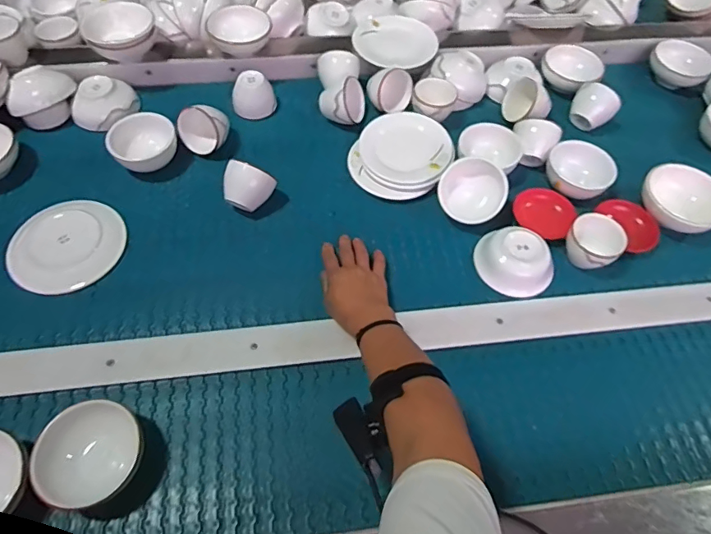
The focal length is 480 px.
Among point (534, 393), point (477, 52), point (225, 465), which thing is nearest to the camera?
point (225, 465)

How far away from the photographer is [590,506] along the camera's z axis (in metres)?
0.504

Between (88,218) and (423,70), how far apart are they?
1.959 feet

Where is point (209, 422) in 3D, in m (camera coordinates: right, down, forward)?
(-0.172, 0.183, 0.564)

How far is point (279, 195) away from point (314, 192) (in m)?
0.056

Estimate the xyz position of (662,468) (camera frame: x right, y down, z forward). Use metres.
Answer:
(0.361, 0.237, 0.563)

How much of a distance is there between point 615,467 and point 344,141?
603mm

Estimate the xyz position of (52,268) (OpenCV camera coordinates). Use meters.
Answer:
(-0.414, 0.002, 0.656)

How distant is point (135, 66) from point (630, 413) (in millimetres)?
913

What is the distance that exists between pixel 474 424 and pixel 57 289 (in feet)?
1.918

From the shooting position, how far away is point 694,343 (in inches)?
25.54

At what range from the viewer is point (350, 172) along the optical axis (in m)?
0.768

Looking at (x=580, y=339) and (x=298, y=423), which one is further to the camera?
(x=580, y=339)

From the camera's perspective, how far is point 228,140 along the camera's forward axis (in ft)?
2.540

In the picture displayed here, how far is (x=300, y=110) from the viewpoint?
33.16 inches

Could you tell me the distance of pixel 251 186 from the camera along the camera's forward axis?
68.9cm

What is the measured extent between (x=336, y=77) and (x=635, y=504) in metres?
0.718

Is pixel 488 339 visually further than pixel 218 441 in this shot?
Yes

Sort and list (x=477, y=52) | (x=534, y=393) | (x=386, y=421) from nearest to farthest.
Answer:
(x=386, y=421), (x=534, y=393), (x=477, y=52)

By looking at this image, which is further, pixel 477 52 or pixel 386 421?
pixel 477 52

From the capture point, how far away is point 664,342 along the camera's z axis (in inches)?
25.51

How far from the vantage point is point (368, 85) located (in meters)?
0.839

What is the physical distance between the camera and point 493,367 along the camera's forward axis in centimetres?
61.6
